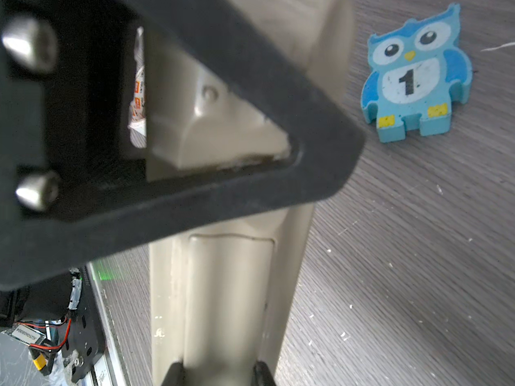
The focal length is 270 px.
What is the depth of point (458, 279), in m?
0.147
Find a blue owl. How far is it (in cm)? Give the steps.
Pixel: (422, 70)
Opposite edges: (404, 24), (426, 135)
Size in pixels = sqrt((426 - 404)^2 + (135 - 24)^2) = 113 px
Real size: about 7.1 cm
Depth = focal length * real size / size in pixels = 270 * 7.1 / 113 = 17.0 cm
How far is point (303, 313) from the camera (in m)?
0.191
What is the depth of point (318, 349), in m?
0.180
